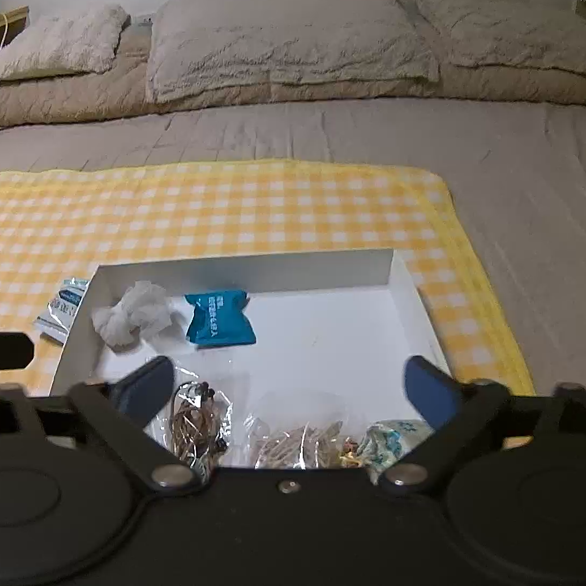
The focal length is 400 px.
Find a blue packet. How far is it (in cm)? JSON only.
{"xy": [220, 319], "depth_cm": 37.4}
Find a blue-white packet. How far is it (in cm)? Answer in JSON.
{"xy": [62, 308], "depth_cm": 38.0}
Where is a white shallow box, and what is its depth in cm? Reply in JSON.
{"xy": [242, 271], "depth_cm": 40.6}
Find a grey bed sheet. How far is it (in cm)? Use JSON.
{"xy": [553, 212], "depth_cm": 53.3}
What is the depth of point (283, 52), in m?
0.837
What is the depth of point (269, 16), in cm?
86.9
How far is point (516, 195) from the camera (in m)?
0.567
